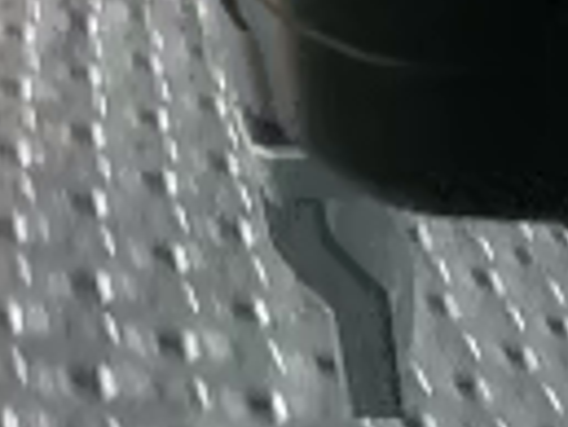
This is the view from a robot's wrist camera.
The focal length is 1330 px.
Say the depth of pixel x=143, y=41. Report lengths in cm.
34.4 cm

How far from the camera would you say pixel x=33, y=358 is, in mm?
224 mm

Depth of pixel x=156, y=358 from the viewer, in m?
0.233 m

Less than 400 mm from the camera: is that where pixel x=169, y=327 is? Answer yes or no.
yes

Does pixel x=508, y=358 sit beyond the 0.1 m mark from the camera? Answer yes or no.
yes

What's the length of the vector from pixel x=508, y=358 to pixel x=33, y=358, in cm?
9.4 cm

